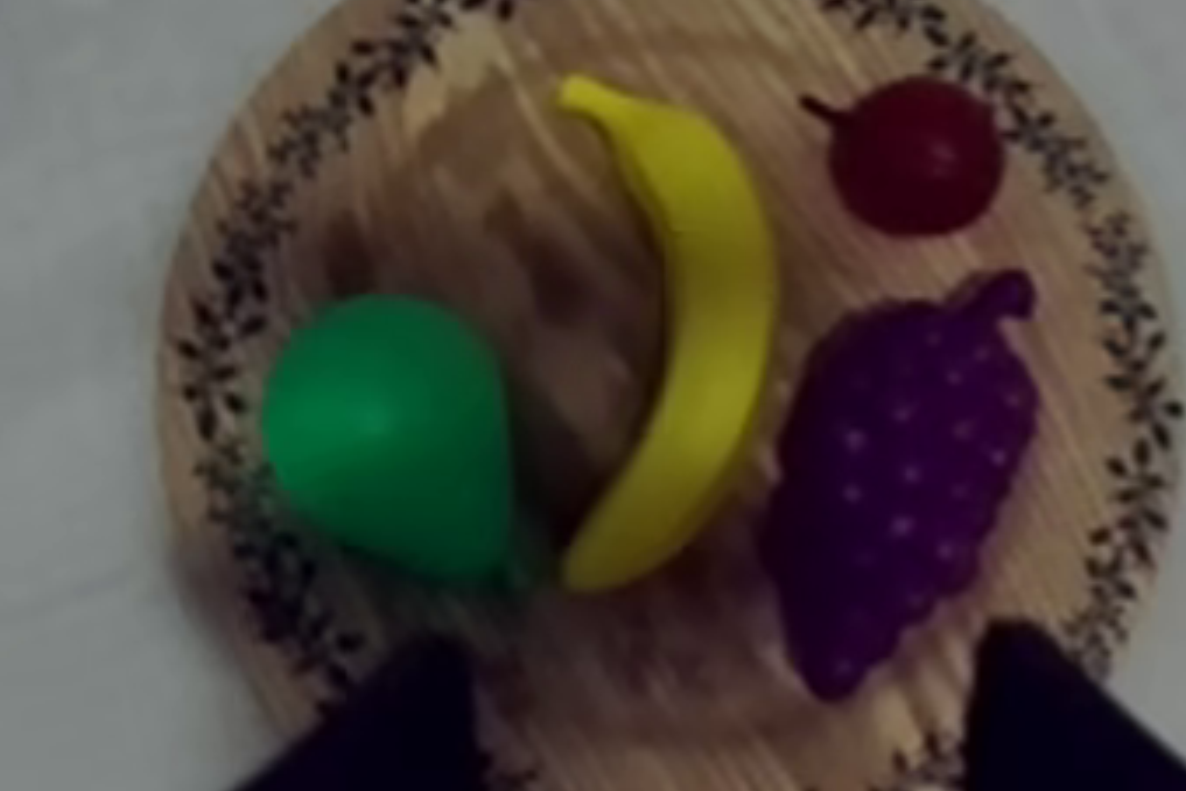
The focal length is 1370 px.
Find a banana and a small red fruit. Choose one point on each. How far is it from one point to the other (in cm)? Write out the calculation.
Banana: pixel (683, 180), depth ≈ 37.5 cm
Small red fruit: pixel (914, 148), depth ≈ 37.9 cm
Difference across the image ≈ 6.6 cm
Depth difference = 37.9 − 37.5 = 0.4 cm
Straight-line distance = √(difference across the image² + depth difference²) = √(6.6² + 0.4²) = 6.6 cm
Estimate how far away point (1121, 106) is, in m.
0.441
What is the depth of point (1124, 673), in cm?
41.9
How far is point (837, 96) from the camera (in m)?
0.414
